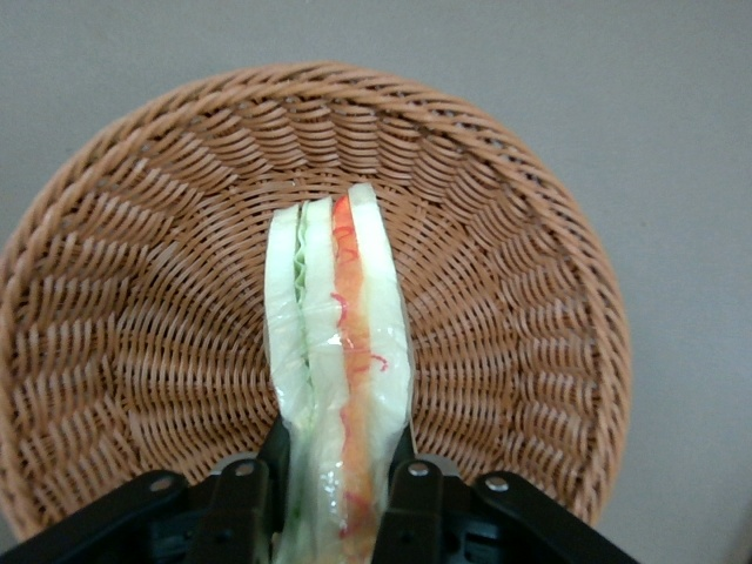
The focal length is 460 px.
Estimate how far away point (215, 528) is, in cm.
8.9
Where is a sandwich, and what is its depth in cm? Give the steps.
Location: (340, 351)
Edge pixels: (271, 376), (412, 372)
Apparent size = √((412 - 271)² + (376 - 372)²) = 141 px
Physical size ≈ 4.7 cm
Distance = focal length × physical size / apparent size = 460 × 4.7 / 141 = 15.3 cm
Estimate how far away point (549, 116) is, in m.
0.256
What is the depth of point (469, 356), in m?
0.247
